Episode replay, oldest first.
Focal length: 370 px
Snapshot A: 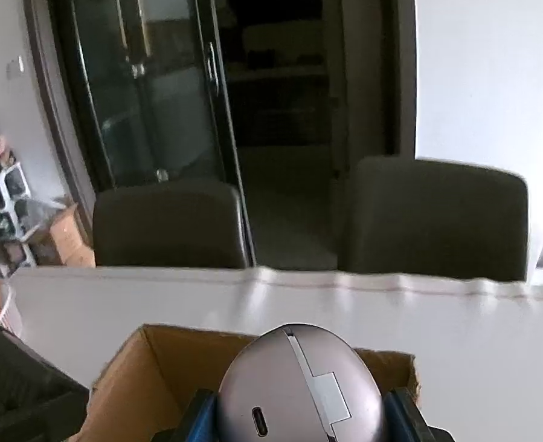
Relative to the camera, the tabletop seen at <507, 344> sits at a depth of 398 mm.
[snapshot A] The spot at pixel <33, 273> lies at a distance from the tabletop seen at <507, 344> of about 941 mm.
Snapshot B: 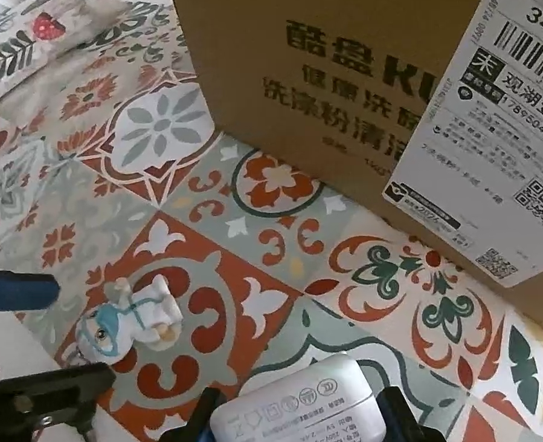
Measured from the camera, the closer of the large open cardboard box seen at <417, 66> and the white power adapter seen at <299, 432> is the white power adapter.
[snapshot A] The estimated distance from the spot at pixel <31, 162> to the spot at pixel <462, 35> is 1987 mm.
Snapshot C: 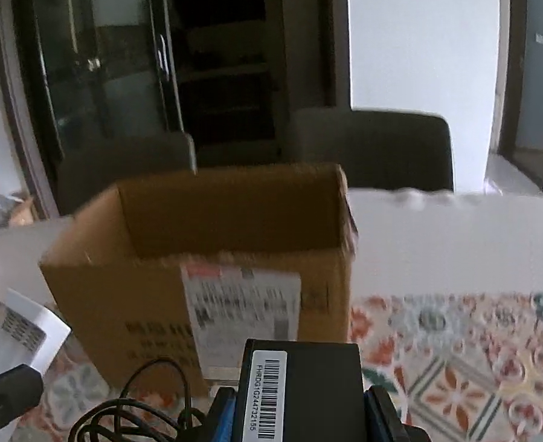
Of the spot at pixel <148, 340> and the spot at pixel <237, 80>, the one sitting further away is the spot at pixel <237, 80>.
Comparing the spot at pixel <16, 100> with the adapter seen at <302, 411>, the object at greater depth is the spot at pixel <16, 100>.
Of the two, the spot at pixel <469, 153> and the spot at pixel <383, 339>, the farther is the spot at pixel <469, 153>.
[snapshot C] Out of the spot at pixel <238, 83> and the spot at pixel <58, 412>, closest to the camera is the spot at pixel <58, 412>.
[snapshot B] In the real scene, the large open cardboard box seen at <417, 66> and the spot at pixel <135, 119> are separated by 199 mm, point to point.
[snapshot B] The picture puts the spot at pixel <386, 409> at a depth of 91 mm.
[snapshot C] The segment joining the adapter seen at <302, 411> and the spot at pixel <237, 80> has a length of 3353 mm.
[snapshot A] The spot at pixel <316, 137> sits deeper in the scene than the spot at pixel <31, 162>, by 1560 mm.
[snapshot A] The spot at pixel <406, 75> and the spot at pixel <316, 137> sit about 2102 mm from each other.
